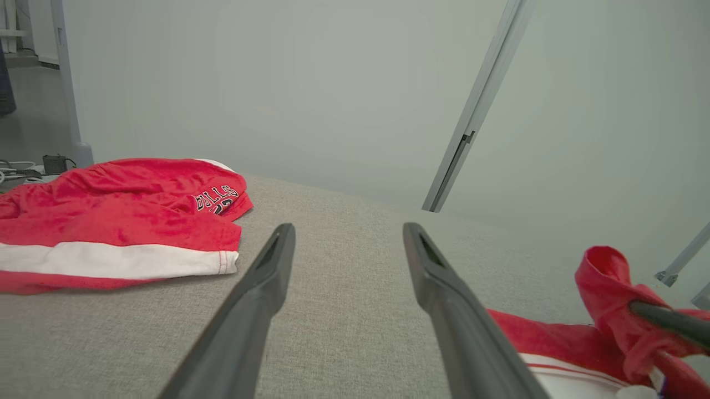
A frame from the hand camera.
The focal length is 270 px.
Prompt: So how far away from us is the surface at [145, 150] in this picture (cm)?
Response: 70.0 cm.

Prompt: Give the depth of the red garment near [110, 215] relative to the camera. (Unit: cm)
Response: 25.7 cm.

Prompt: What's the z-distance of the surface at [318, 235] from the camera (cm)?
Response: 33.6 cm.

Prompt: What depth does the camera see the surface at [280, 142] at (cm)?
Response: 71.2 cm.

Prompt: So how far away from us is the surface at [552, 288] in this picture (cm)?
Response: 36.3 cm.

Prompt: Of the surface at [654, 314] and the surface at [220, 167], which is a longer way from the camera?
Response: The surface at [220, 167].

